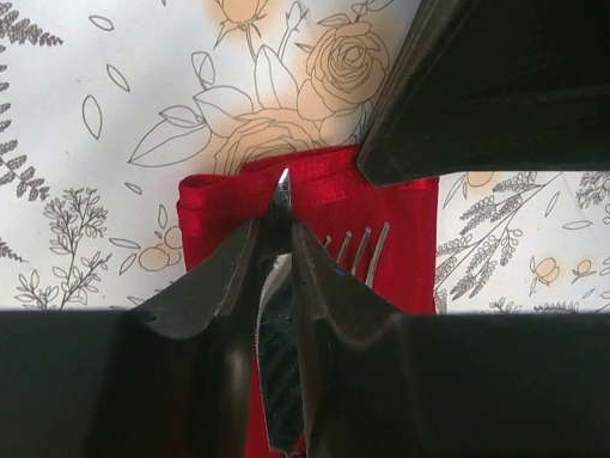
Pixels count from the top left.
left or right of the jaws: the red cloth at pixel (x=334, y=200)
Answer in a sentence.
Relative to my fingers, the red cloth at pixel (x=334, y=200) is on my right.

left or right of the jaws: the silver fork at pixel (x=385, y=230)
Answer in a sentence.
Relative to my fingers, the silver fork at pixel (x=385, y=230) is on my right.

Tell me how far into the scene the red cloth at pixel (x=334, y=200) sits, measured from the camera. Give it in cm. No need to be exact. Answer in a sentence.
Measured from the camera, the red cloth at pixel (x=334, y=200) is 15 centimeters away.

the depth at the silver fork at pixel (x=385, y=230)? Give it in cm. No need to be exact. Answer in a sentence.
Looking through the camera, the silver fork at pixel (x=385, y=230) is about 16 centimeters away.

